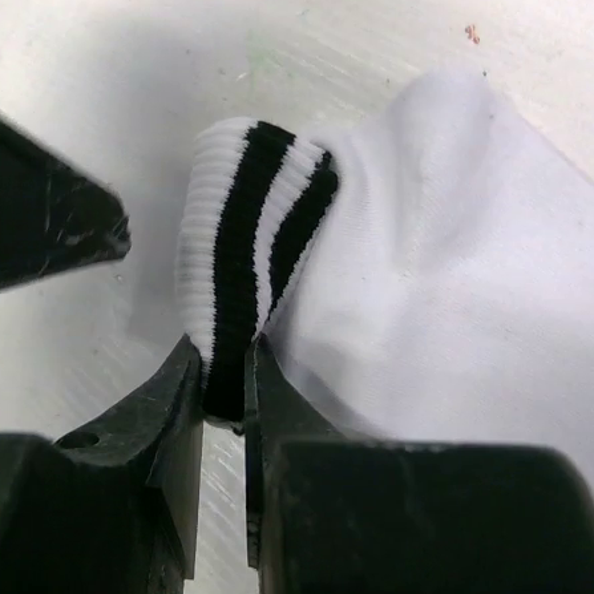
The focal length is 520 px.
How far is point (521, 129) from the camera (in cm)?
13.5
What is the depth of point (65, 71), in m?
0.200
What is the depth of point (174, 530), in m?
0.070
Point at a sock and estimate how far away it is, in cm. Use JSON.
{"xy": [263, 186], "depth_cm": 13.6}
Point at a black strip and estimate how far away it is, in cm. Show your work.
Pixel: (269, 142)
Opposite edges: (213, 416), (267, 124)
Size in pixels = √((267 − 213)² + (416 − 124)²) = 297 px
Physical size ≈ 7.5 cm
Distance = focal length × physical size ÷ size in pixels = 520 × 7.5 ÷ 297 = 13.1 cm
